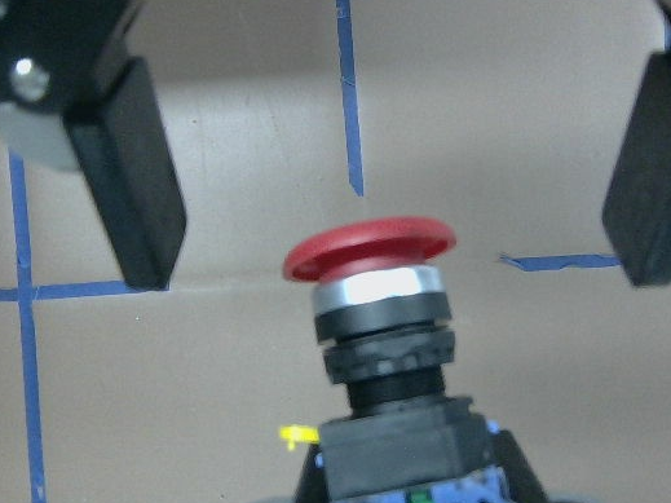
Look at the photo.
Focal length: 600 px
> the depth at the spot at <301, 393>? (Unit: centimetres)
43.3
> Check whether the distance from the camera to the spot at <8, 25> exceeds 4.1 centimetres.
Yes
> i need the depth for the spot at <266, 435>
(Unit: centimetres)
43.4
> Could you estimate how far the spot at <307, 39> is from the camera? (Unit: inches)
17.1
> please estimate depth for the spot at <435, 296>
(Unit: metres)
0.123
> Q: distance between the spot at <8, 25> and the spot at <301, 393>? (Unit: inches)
14.7
